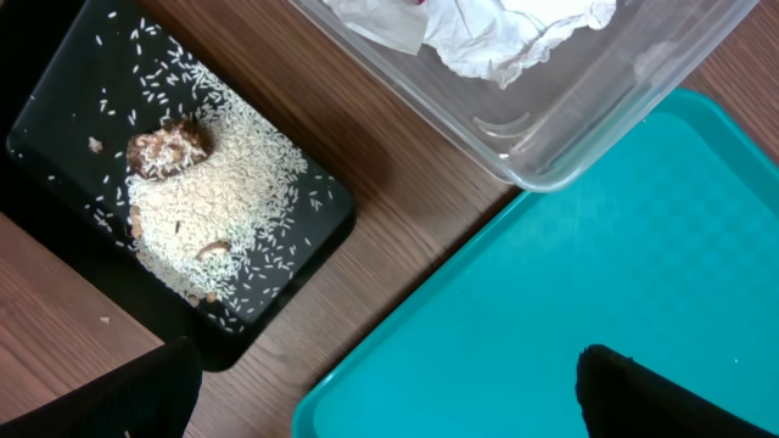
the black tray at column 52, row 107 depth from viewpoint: 311 millimetres
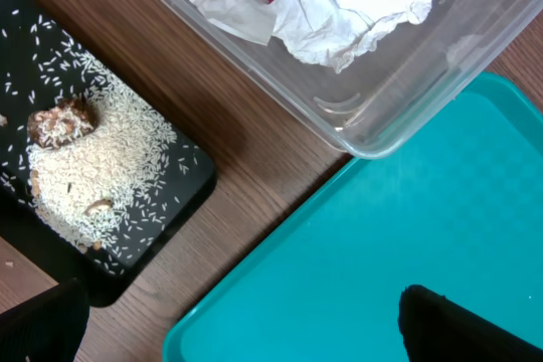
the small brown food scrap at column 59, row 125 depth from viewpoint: 284 millimetres
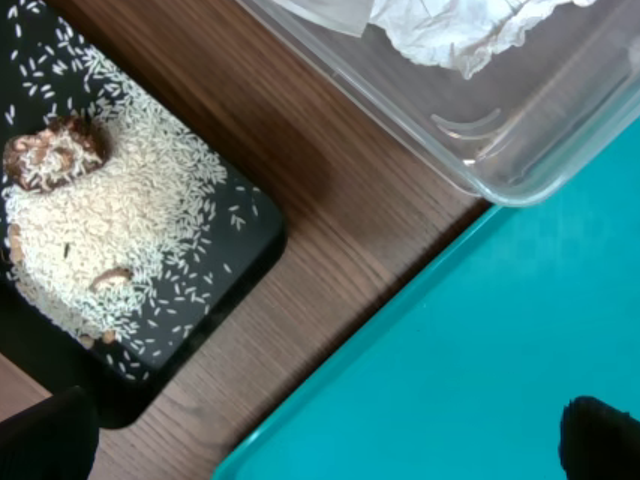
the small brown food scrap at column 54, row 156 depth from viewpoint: 283 millimetres
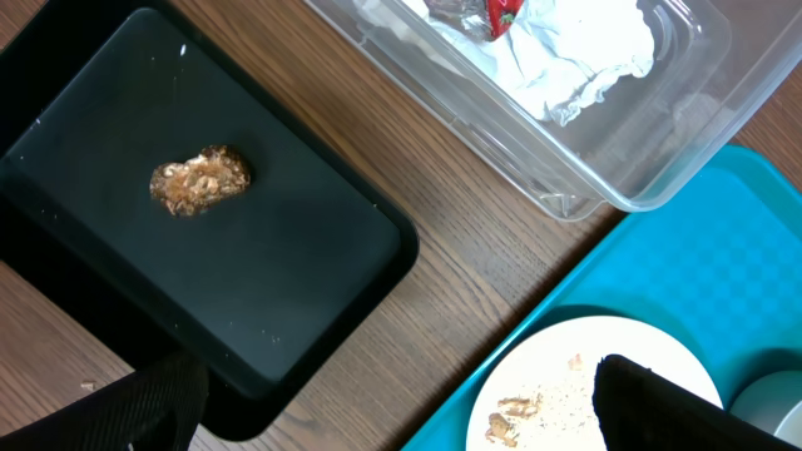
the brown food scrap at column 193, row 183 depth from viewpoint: 272 millimetres
